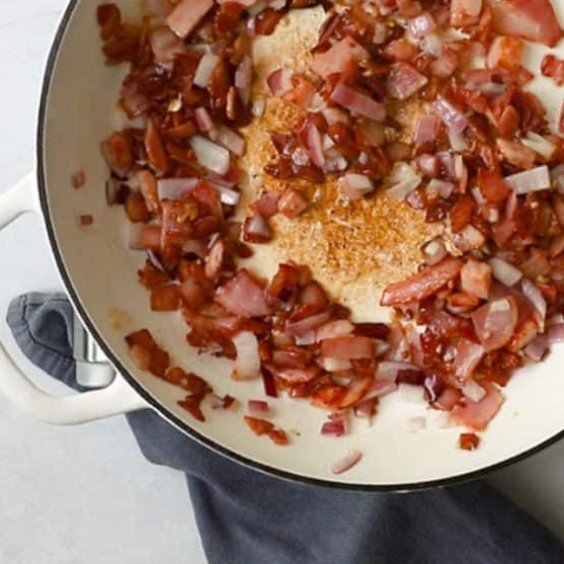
From where the picture was taken, the black pan rim is about 78.2 cm away.
From where the picture was taken, the bacon piece at pixel (422, 283) is about 83.4 cm away.
From where the picture was taken, point (399, 91) is about 84.4 cm away.
From where the picture was taken, point (375, 53) is about 84.5 cm away.
From where the picture was taken, point (407, 371) is about 84.0 cm away.
From where the picture was taken, point (522, 216) is about 82.7 cm away.
